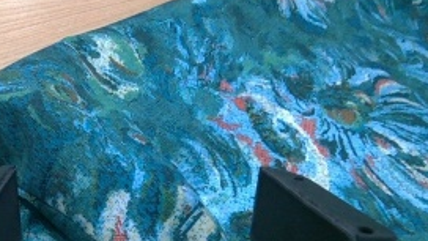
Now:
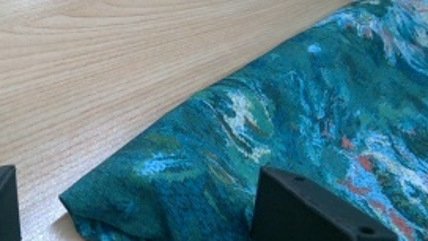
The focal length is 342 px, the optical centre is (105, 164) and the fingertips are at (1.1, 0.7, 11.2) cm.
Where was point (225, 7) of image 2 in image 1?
out of view
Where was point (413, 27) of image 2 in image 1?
out of view
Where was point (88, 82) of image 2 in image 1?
[7, 46]
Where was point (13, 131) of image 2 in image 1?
out of view
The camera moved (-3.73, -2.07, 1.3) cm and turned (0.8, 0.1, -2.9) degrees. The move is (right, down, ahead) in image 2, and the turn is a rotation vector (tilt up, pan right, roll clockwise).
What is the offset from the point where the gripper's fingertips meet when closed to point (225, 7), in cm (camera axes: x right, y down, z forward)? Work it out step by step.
Same point in image 1: out of view, so can't triangulate
Depth by eye: about 22.2 cm
Right of the camera: about 7.9 cm
Down from the camera: about -10.3 cm
From the fingertips = (right, down, depth) - fingertips = (7.9, -10.3, 22.2) - (1.1, 0.7, 11.2) = (6.8, -11.0, 11.0) cm
Between the fingers? no
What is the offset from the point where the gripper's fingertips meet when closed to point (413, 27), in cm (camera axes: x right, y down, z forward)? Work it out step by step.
Same point in image 1: out of view, so can't triangulate
Depth by eye: about 21.0 cm
Right of the camera: about 19.1 cm
Down from the camera: about -8.5 cm
From the fingertips = (right, down, depth) - fingertips = (19.1, -8.5, 21.0) - (1.1, 0.7, 11.2) = (18.0, -9.2, 9.8) cm
Between the fingers? no
